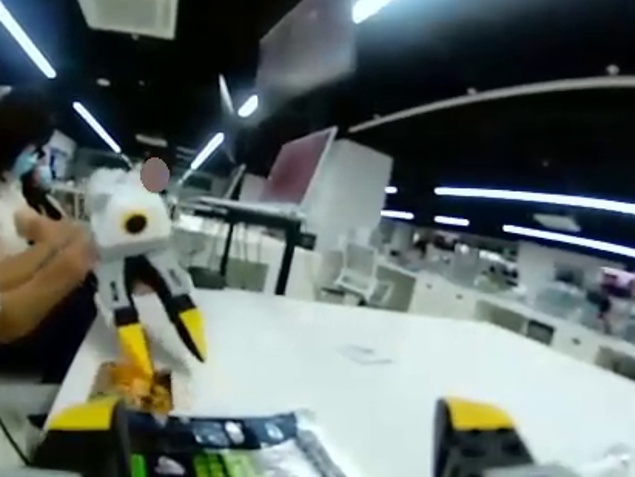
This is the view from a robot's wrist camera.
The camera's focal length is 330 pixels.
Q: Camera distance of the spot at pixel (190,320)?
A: Estimated at 26.6 cm.
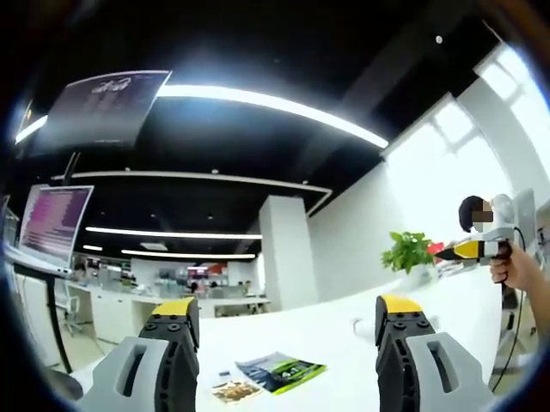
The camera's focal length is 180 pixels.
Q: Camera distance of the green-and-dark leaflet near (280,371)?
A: Estimated at 25.2 cm.
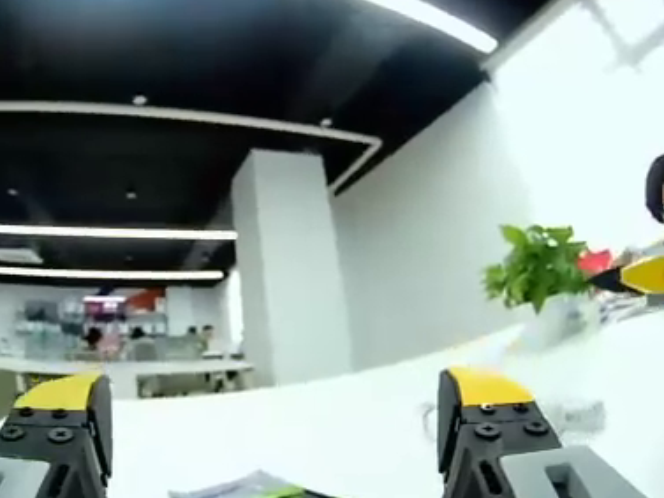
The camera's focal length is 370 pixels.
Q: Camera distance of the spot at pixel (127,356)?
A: Estimated at 390.8 cm.
